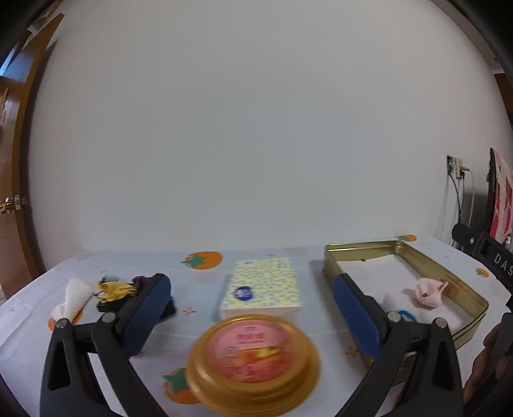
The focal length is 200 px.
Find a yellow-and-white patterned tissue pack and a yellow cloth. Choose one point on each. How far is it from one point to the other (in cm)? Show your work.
Yellow-and-white patterned tissue pack: at (263, 288), depth ≈ 22.7 cm
Yellow cloth: at (115, 288), depth ≈ 23.9 cm
Gap in the image plane ≈ 22.8 cm
Depth gap = 23.9 - 22.7 = 1.2 cm
Straight-line distance = sqrt(gap in the image plane^2 + depth gap^2) = sqrt(22.8^2 + 1.2^2) = 22.8 cm
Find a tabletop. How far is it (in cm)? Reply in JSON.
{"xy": [199, 324], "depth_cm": 23.0}
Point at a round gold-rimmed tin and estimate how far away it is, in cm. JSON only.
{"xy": [253, 361], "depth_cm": 12.2}
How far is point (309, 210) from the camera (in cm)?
47.1
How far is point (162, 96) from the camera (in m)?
0.387
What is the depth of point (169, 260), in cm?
43.5
